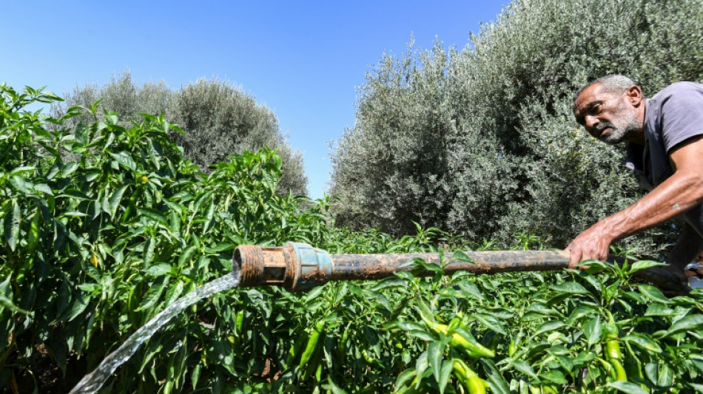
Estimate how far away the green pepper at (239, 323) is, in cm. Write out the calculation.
Edges: (240, 310), (237, 333)
Real size: about 7.7 cm
Apparent size = sqrt((240 - 237)^2 + (333 - 310)^2) = 23 px
Focal length: about 440 px
Depth = focal length * real size / apparent size = 440 * 7.7 / 23 = 147.3 cm
